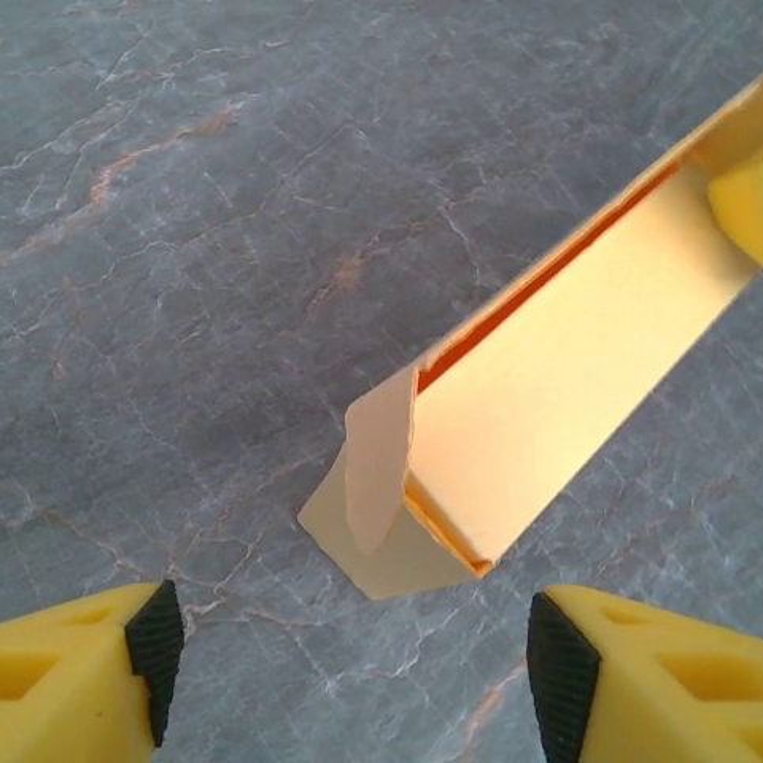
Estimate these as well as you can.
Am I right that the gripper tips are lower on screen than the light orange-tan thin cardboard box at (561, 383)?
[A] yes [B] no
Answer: A
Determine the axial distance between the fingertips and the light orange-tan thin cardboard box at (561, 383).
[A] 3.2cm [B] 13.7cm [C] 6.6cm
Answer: C
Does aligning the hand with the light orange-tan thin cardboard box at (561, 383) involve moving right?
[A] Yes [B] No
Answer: A
